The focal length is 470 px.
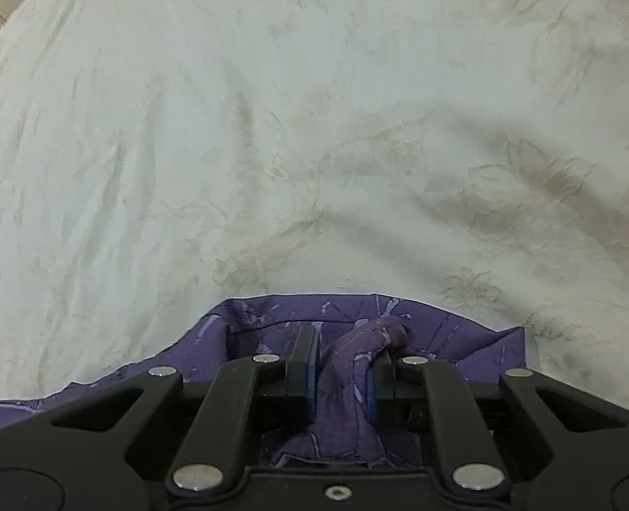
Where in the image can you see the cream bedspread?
(336, 66)

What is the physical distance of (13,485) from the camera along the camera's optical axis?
0.050 m

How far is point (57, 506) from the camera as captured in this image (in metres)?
0.049

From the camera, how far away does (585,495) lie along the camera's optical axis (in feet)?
0.161

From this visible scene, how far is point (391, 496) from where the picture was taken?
0.181ft

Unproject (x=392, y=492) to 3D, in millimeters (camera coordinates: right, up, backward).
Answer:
(10, -31, -56)

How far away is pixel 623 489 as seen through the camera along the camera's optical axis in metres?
0.048

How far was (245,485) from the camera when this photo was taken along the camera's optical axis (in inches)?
2.28

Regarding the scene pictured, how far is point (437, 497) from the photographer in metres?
0.054

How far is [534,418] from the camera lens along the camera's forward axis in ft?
0.233

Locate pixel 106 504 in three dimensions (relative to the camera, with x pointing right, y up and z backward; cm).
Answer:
(-2.7, -3.2, -5.1)
